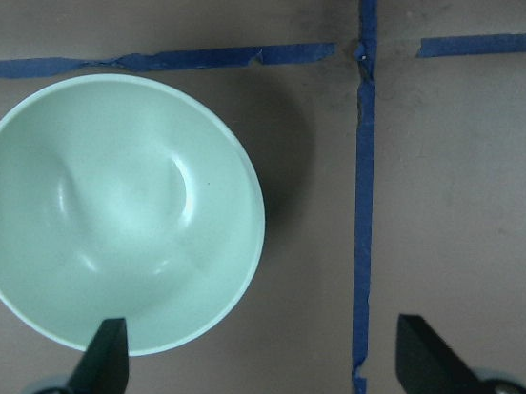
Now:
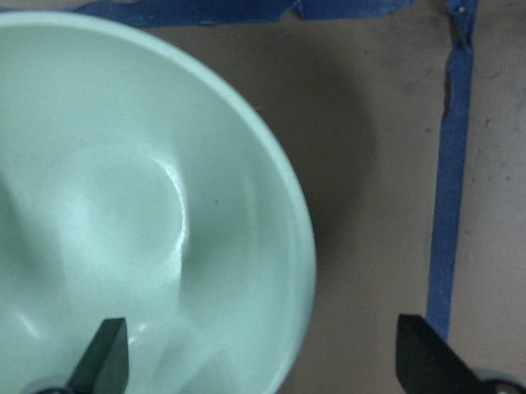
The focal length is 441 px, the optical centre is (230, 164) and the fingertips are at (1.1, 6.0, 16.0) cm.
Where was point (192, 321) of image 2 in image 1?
[193, 262]
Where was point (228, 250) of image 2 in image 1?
[216, 215]
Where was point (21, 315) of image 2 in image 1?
[81, 259]
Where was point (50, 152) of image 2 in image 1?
[100, 152]
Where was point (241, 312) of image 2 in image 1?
[224, 254]
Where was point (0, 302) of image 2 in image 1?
[68, 250]
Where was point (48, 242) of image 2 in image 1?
[97, 211]
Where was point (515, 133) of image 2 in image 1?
[406, 136]
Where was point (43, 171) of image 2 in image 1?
[94, 164]
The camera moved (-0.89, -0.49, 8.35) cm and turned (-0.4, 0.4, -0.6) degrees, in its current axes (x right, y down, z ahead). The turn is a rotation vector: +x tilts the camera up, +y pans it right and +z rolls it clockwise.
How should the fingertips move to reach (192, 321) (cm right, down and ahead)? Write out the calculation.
In image 1: (193, 262)
Lens distortion: small
Corrected for the turn = (193, 262) rotated by (0.4, -0.4, 0.6) degrees = (189, 258)
Shift in y = 258 - 321 = -63 px
Pixels from centre = 258 - 164 = 94 px
Depth = (focal length × move down - pixels from centre × move ahead) / shift = (441 × (-0.49) - 94 × 8.35) / (-63) = (-216.09 - 784.9) / (-63) = -1000.99 / (-63) = 15.9 cm
Right of the camera = (x - centre x) × depth / focal length = (192 - 230) × 15.9 / 441 = -1.4 cm
Down from the camera = (y - centre y) × depth / focal length = (321 - 164) × 15.9 / 441 = 5.7 cm
From the fingertips = (right, down, depth) - fingertips = (-1.4, 5.7, 15.9) - (1.1, 6.0, 16.0) = (-2.5, -0.3, -0.1) cm
Between the fingers? maybe
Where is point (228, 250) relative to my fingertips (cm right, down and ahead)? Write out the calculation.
In image 1: (216, 215)
Lens distortion: small
Corrected for the turn = (216, 215) rotated by (0.4, -0.4, 0.6) degrees = (212, 212)
Shift in y = 212 - 250 = -38 px
Pixels from centre = 212 - 164 = 48 px
Depth = (focal length × move down - pixels from centre × move ahead) / shift = (441 × (-0.49) - 48 × 8.35) / (-38) = (-216.09 - 400.8) / (-38) = -616.89 / (-38) = 16.2 cm
Right of the camera = (x - centre x) × depth / focal length = (228 - 230) × 16.2 / 441 = -0.1 cm
Down from the camera = (y - centre y) × depth / focal length = (250 - 164) × 16.2 / 441 = 3.2 cm
From the fingertips = (right, down, depth) - fingertips = (-0.1, 3.2, 16.2) - (1.1, 6.0, 16.0) = (-1.2, -2.8, 0.2) cm
Between the fingers? no
